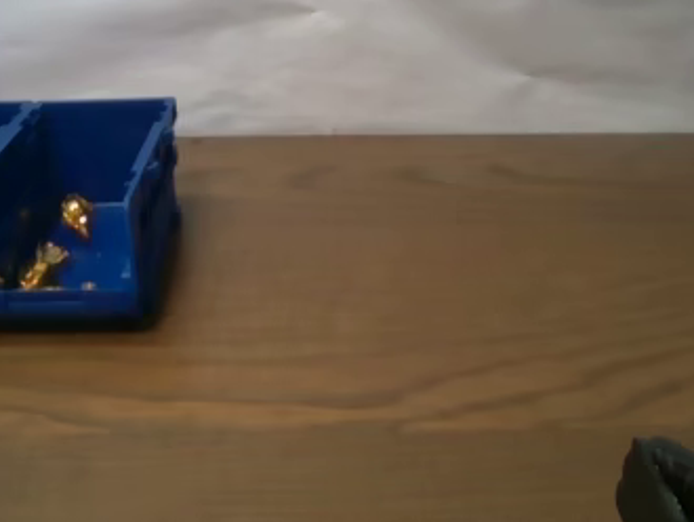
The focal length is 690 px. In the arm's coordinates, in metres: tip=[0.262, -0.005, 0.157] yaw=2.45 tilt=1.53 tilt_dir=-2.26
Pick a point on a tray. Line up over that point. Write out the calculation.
Tray: pixel (133, 203)
Going straight down, the gripper lands: below the picture
Error right in the picture ≈ -0.096 m
Error up in the picture ≈ 0.241 m
Picture right, in the arm's axes = (cos(yaw), sin(yaw)) = (cos(2.45), sin(2.45)) = (-0.770, 0.638)
Picture up, in the arm's axes = (-sin(yaw), cos(yaw)) = (-0.638, -0.770)
Move = error right × picture right + error up × picture up = -0.096 × (-0.770, 0.638) + 0.241 × (-0.638, -0.770) = (-0.080, -0.247) m
Target = tip + move = (0.262, -0.005) + (-0.080, -0.247) = (0.182, -0.252) m
Distance to move = √((-0.080)² + (-0.247)²) = 0.260 m
Lined up before moving (within 0.02 m)? 0.260 ≥ 0.02, so no
